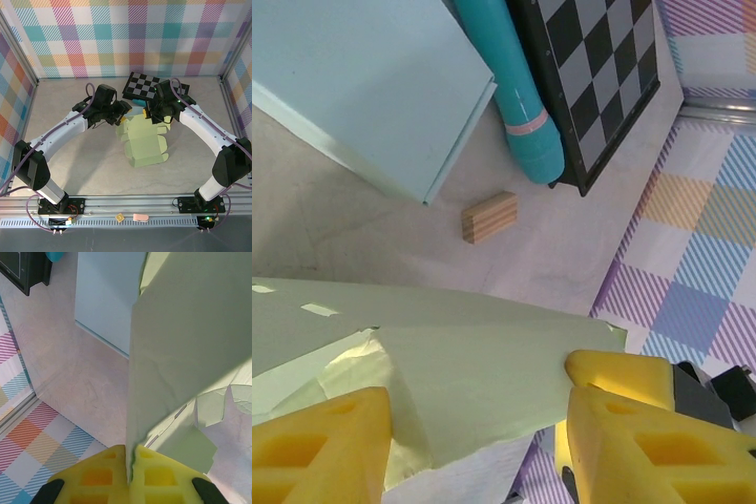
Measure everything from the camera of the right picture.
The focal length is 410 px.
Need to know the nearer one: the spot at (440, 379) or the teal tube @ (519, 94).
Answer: spot at (440, 379)
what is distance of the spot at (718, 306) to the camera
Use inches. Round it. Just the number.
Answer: 26
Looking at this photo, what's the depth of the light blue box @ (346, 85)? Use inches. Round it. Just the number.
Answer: 8
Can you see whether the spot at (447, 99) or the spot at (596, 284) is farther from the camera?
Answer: spot at (596, 284)
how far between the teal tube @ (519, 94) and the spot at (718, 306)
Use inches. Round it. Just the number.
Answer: 20
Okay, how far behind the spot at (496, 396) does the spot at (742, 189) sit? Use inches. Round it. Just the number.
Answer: 22
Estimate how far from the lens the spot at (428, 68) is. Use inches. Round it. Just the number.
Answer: 9
